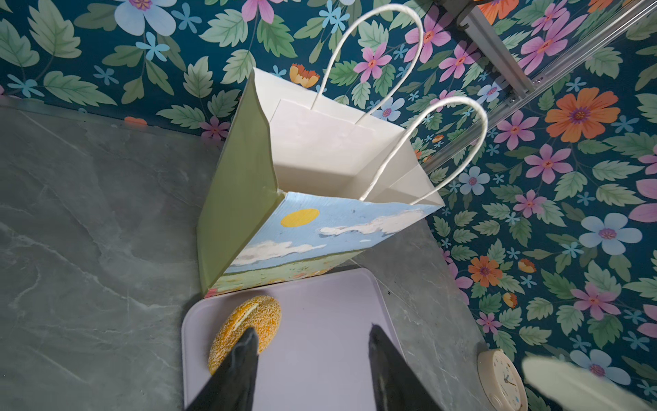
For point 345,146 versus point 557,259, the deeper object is point 557,259.
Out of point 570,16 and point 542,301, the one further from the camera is point 542,301.
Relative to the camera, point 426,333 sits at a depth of 54cm.
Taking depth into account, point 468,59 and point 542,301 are 61cm apart.
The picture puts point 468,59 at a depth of 51cm.
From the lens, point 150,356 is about 27cm away.
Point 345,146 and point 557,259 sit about 68cm from each other.
